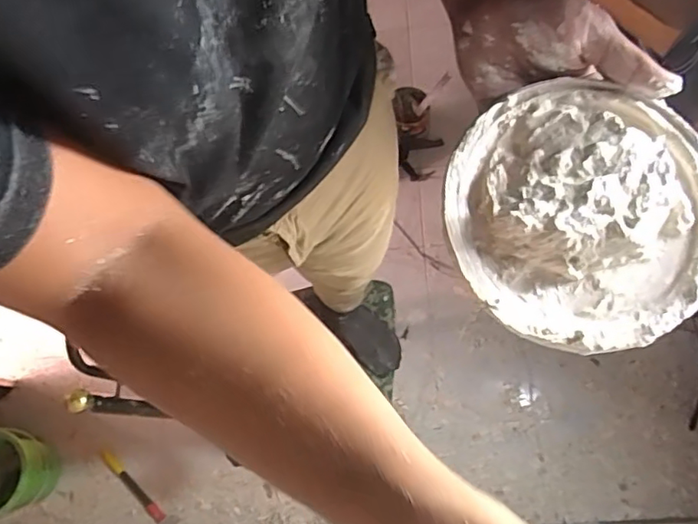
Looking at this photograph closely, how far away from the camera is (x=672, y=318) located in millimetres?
345

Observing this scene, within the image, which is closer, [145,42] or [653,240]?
[145,42]

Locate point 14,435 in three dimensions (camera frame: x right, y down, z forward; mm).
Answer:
(-1011, 528, 1753)

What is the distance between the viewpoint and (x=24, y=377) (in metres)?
2.054

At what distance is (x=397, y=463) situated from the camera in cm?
25.9

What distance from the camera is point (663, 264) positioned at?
1.174 ft

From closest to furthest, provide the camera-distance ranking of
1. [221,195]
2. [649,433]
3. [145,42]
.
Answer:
[145,42] < [221,195] < [649,433]

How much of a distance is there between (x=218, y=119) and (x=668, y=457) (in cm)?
188.7

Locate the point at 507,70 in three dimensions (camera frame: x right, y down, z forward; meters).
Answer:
(0.110, -0.131, 0.391)

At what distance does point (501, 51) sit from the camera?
38.5 centimetres

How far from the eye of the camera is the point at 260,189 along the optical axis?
426 millimetres

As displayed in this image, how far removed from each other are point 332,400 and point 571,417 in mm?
1808

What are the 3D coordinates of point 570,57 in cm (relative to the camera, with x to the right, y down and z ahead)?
(14.6, -13.4, 37.1)

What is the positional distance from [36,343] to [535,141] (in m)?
2.130

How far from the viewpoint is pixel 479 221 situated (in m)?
0.364

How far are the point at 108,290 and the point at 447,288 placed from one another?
1819mm

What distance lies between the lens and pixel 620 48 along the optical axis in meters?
0.361

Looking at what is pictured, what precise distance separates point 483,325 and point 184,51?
169.1cm

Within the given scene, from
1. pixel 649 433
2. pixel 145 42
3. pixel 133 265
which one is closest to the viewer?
pixel 145 42

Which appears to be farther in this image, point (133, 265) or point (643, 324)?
point (643, 324)

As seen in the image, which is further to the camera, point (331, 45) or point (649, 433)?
point (649, 433)

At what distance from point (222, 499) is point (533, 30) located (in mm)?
1760

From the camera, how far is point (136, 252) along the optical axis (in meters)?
0.291
